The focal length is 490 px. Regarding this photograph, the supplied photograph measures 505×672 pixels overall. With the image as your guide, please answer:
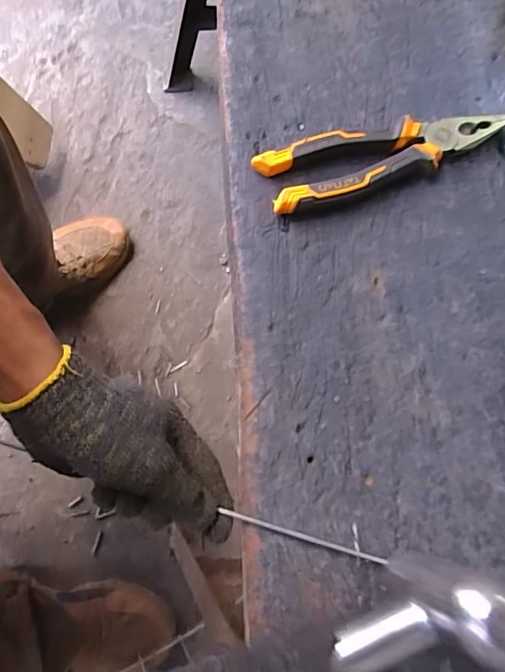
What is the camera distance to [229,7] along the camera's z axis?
1.330 ft

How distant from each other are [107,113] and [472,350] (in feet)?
2.307

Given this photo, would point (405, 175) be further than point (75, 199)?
No

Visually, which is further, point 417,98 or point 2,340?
point 417,98

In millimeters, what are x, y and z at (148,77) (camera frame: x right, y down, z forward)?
(-185, -465, 819)

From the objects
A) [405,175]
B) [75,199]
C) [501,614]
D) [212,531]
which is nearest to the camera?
[501,614]

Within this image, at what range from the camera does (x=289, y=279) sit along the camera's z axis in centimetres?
37.5

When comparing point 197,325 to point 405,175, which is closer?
point 405,175

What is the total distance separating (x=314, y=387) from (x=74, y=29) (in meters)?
0.836

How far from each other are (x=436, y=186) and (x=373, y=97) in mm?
92

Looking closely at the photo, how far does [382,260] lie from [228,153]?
0.481 ft

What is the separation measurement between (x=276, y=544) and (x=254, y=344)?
13.4 centimetres

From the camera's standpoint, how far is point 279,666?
0.820 feet

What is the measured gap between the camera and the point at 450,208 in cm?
39.8

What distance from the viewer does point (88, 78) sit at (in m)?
0.804

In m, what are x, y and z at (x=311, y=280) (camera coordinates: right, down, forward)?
(0.042, -0.044, 0.377)

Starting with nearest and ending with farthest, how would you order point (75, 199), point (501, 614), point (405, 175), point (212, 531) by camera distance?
point (501, 614) → point (212, 531) → point (405, 175) → point (75, 199)

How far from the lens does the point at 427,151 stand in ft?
1.255

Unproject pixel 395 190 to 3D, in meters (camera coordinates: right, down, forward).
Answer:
(0.110, -0.117, 0.398)

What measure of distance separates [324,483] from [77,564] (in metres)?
0.500

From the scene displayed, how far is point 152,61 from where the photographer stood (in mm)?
824

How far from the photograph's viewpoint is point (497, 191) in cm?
40.7

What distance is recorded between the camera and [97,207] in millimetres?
786
